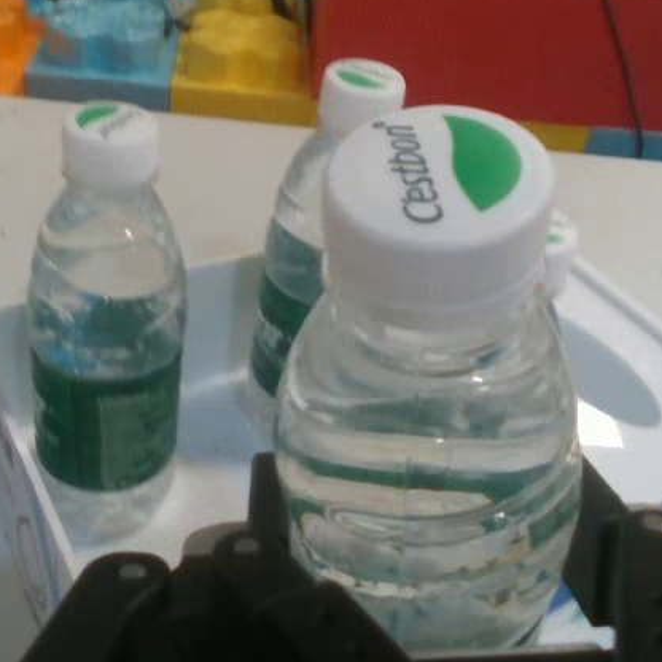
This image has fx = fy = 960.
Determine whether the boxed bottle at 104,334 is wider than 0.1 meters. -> no
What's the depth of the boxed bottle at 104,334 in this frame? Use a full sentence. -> Looking through the camera, the boxed bottle at 104,334 is about 0.345 meters away.
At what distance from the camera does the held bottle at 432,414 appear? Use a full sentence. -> The depth of the held bottle at 432,414 is 0.144 meters.
